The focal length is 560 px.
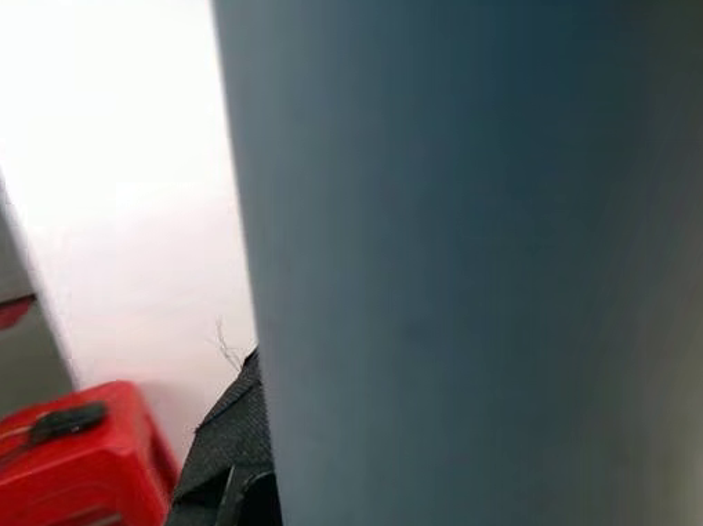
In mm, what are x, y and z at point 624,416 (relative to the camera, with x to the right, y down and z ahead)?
(26, 14, 52)

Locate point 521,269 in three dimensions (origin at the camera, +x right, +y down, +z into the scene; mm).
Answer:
(14, 1, 46)

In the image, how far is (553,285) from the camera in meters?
0.05

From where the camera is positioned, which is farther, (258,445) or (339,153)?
(258,445)

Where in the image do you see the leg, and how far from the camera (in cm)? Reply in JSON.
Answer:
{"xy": [492, 250], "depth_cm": 4.6}

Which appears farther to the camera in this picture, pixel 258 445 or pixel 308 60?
pixel 258 445

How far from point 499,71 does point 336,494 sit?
46 millimetres

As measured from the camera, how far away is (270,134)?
0.05m

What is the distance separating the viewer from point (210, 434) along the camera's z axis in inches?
3.14

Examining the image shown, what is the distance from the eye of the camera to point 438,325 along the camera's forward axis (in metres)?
0.05

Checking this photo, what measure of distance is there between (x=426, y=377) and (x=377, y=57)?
28mm

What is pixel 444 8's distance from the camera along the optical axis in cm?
4.1

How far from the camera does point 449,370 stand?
0.05 m

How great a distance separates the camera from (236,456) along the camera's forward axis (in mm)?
69

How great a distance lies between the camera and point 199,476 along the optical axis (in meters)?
0.07

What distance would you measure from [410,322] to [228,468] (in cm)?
3.3
